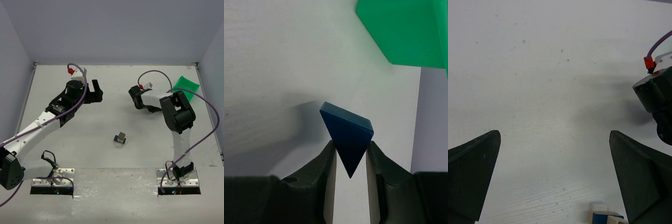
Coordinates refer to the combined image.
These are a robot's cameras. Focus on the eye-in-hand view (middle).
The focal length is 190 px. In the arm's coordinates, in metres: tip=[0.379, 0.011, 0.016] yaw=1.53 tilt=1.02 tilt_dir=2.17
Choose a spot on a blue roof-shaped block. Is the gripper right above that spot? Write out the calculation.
Blue roof-shaped block: pixel (346, 130)
Where the gripper would land: (323, 129)
Offset right in the image: about -0.016 m (measured in the arm's xy plane; from this camera angle, the point appears right of the landing spot)
Offset up in the image: about 0.016 m
Image right, in the arm's axes = (cos(yaw), sin(yaw)) = (cos(1.53), sin(1.53)) = (0.041, 0.999)
Image up, in the arm's axes = (-sin(yaw), cos(yaw)) = (-0.999, 0.041)
Move = offset right * image right + offset up * image up = -0.016 * (0.041, 0.999) + 0.016 * (-0.999, 0.041) = (-0.017, -0.015) m
New position = tip + move = (0.379, 0.011) + (-0.017, -0.015) = (0.362, -0.004) m
Length of the move = sqrt((-0.017)^2 + (-0.015)^2) = 0.023 m
Lined up (within 0.02 m)? 0.023 >= 0.02, so no
